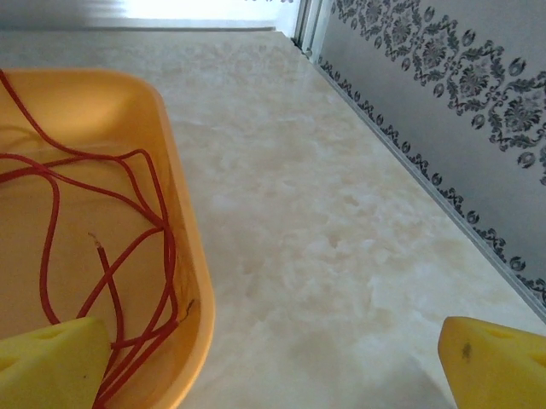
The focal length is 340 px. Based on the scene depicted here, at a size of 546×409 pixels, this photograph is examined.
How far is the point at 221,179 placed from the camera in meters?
0.28

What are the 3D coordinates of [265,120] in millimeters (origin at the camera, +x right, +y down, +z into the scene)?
(-8, -91, 347)

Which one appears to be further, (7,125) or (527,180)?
(527,180)

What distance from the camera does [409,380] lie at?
192 mm

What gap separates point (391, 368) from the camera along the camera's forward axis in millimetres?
194

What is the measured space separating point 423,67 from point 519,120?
126 millimetres

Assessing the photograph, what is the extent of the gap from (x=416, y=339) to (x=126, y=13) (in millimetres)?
506

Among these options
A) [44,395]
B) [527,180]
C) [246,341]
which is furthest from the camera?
[527,180]

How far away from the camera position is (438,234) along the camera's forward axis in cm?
27.4

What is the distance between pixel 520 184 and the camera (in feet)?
0.98

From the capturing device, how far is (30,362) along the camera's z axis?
6.7cm

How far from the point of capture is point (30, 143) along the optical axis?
25.7 centimetres

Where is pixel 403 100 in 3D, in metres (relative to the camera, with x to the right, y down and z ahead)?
(0.160, -0.132, 0.410)

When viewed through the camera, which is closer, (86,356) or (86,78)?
(86,356)

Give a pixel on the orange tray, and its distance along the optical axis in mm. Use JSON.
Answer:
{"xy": [192, 282], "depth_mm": 153}

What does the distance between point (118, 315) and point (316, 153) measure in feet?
0.71

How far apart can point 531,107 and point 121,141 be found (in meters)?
0.34

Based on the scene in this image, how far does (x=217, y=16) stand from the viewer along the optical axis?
1.604ft
